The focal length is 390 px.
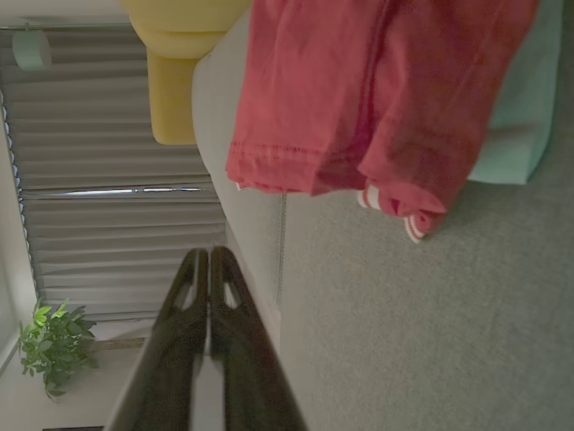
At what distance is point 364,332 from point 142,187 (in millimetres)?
3710

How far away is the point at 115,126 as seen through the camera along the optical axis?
133.65 inches

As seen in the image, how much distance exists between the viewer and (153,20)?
1.22 metres

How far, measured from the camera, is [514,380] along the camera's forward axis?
148 millimetres

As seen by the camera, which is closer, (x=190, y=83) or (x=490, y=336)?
(x=490, y=336)

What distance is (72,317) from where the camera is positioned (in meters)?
3.19

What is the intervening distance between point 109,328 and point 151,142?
206.4 cm

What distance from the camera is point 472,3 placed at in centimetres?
11.9

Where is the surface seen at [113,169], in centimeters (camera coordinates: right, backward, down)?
(-165.3, -351.1, -45.5)

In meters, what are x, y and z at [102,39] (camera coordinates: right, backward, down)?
(-1.580, -3.158, -1.536)

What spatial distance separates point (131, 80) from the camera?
3.32 metres

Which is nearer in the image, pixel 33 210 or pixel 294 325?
pixel 294 325

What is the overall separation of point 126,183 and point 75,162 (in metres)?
0.51

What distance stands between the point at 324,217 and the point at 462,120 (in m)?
0.17

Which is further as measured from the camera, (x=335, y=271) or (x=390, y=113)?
(x=335, y=271)

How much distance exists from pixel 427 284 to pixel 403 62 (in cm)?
10.3

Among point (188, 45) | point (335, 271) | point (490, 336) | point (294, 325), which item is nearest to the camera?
point (490, 336)

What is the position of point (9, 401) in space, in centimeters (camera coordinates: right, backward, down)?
(-226.0, -274.4, 154.4)

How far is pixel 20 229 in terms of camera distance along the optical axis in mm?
3381

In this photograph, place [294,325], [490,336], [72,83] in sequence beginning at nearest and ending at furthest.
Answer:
[490,336], [294,325], [72,83]

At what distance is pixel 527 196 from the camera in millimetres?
143

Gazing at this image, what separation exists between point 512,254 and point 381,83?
0.242ft

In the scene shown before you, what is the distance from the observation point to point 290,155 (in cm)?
16.9
